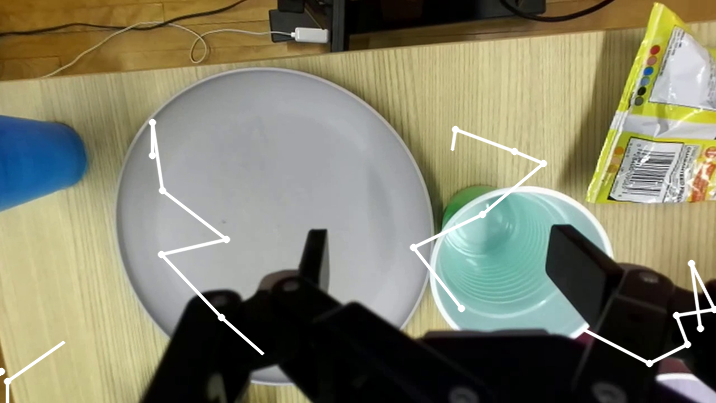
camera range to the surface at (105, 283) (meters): 0.373
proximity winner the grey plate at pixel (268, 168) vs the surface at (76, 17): grey plate at pixel (268, 168)
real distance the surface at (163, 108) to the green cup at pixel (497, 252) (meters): 0.287
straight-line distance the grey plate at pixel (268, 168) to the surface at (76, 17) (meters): 1.067
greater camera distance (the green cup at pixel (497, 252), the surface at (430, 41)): surface at (430, 41)
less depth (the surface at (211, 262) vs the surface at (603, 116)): surface at (603, 116)
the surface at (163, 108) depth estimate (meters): 0.323
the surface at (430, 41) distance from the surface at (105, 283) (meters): 0.839
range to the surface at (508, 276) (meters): 0.293
